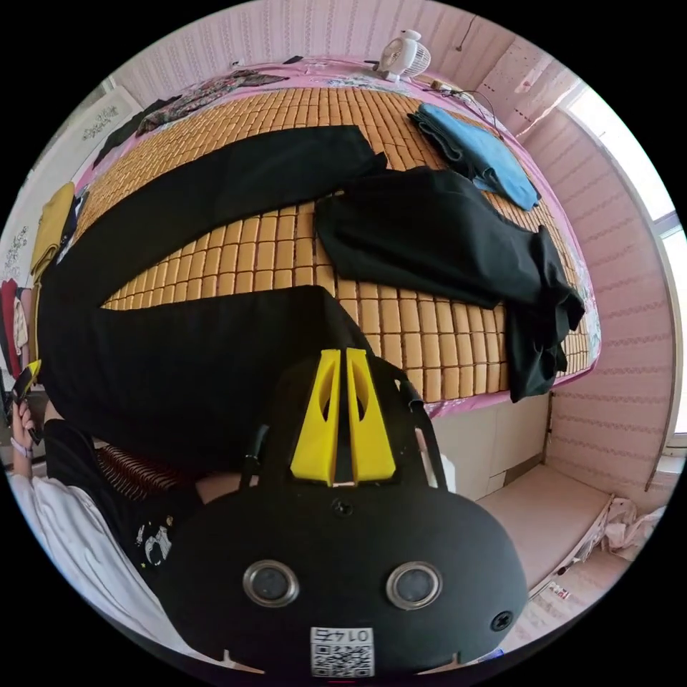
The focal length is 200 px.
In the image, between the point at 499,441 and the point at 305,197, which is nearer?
the point at 305,197

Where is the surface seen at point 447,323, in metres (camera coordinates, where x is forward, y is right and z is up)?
(0.216, 0.121, 0.032)

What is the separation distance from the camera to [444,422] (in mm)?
750

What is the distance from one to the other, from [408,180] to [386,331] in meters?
0.173

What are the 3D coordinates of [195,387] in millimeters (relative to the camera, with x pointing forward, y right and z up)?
(179, -160, -39)

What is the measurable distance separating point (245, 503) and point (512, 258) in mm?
321

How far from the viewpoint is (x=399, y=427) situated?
0.071 metres

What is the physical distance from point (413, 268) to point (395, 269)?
0.021 metres

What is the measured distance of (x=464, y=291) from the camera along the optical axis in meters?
0.209

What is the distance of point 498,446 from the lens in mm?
766

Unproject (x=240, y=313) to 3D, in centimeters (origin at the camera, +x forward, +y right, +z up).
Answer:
(19.2, -11.0, 3.9)

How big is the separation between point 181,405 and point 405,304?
10.89 inches

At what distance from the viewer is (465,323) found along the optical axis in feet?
0.714

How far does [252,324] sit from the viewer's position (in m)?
0.191

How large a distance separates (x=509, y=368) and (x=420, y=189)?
0.247 metres

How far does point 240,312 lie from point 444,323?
8.95 inches

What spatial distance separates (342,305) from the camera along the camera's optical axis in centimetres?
20.8

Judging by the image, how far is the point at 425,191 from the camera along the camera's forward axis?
6.38 inches

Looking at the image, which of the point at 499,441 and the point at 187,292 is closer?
the point at 187,292

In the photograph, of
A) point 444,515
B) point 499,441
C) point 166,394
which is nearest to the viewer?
point 444,515

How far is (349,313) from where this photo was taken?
0.209 metres

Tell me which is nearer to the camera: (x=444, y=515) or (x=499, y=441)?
(x=444, y=515)

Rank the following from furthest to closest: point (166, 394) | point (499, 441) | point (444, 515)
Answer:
point (499, 441)
point (166, 394)
point (444, 515)
